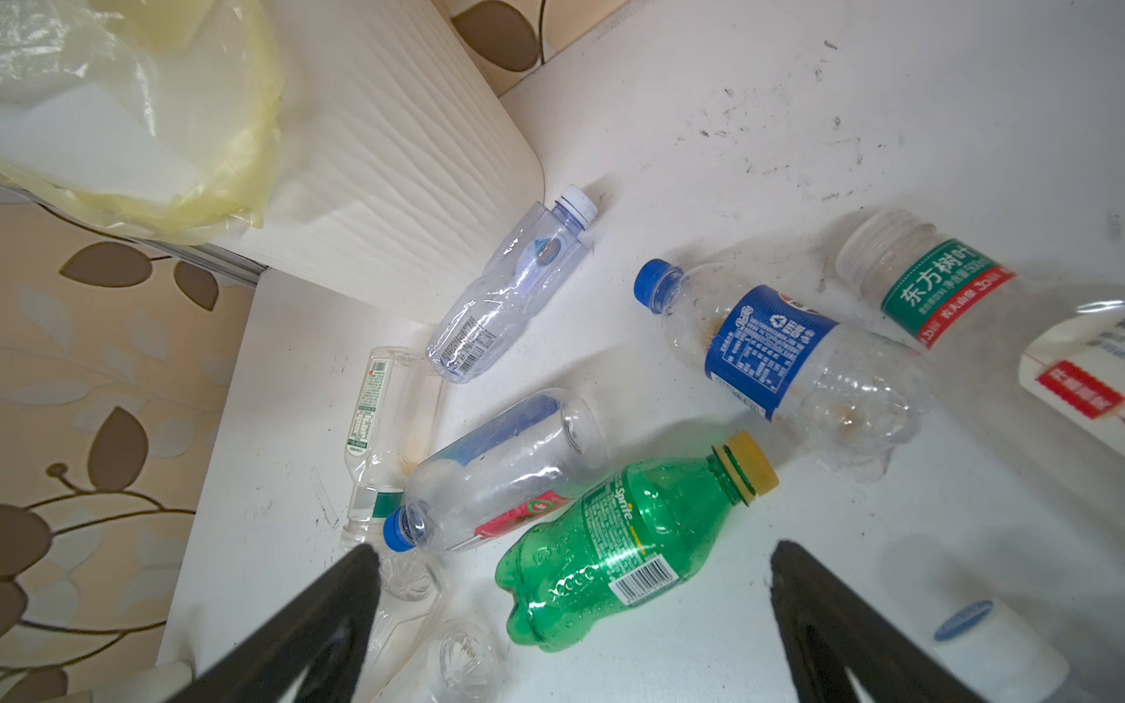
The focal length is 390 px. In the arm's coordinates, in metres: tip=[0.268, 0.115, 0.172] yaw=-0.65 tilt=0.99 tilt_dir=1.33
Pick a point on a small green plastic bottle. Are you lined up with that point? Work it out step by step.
Small green plastic bottle: pixel (614, 548)
Where the gripper would land if lowered vertically: (706, 551)
Gap right in the image ≈ -0.041 m
Gap up in the image ≈ 0.001 m
Image right, in the arm's axes = (cos(yaw), sin(yaw)) = (cos(-0.65), sin(-0.65)) = (0.796, -0.605)
Image up, in the arm's axes = (-sin(yaw), cos(yaw)) = (0.605, 0.796)
Move = gap right × image right + gap up × image up = -0.041 × (0.796, -0.605) + 0.001 × (0.605, 0.796) = (-0.032, 0.026) m
Goal = tip + move = (0.268, 0.115) + (-0.032, 0.026) = (0.236, 0.141) m
Distance to move = √((-0.032)² + 0.026²) = 0.041 m
Lined up (within 0.02 m)? 0.041 ≥ 0.02, so no
